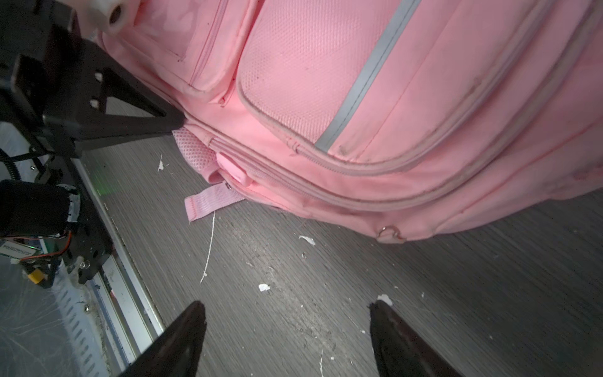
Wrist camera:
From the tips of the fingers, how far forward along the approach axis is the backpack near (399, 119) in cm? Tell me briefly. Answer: Around 5.7 centimetres to go.
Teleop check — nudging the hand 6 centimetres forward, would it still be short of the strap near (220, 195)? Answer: yes
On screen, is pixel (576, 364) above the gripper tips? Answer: No.
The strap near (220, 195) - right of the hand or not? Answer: no
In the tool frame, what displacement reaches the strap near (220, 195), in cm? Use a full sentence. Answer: Shift 8.6 centimetres to the left, 2.1 centimetres down and 14.2 centimetres forward.
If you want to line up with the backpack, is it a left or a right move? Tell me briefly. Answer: It's right for the backpack.
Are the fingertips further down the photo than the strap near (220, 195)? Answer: Yes.
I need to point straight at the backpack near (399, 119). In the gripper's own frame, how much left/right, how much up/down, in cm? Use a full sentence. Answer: Move the gripper 5.2 centimetres to the right and 6.8 centimetres up.
